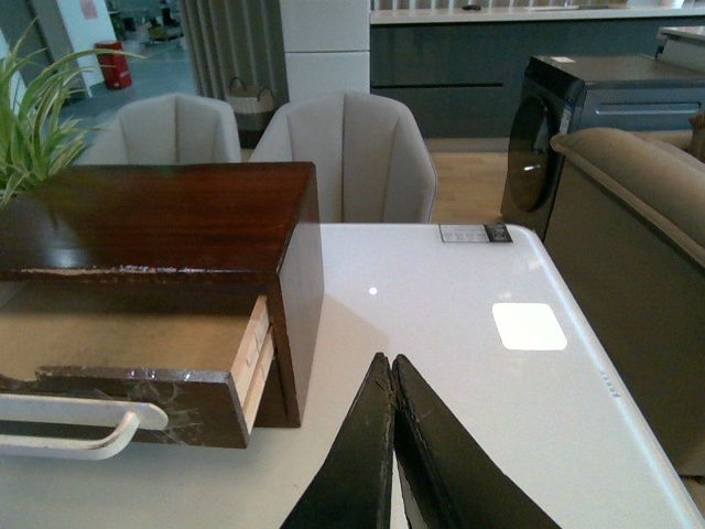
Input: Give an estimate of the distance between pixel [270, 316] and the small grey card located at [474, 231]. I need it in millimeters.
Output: 589
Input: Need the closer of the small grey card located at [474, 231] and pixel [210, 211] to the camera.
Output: pixel [210, 211]
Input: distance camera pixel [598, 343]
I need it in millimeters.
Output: 622
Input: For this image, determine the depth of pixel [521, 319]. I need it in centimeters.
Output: 66.5
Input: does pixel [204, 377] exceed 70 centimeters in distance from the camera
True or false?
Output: false
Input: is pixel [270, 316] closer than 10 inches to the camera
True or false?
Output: false
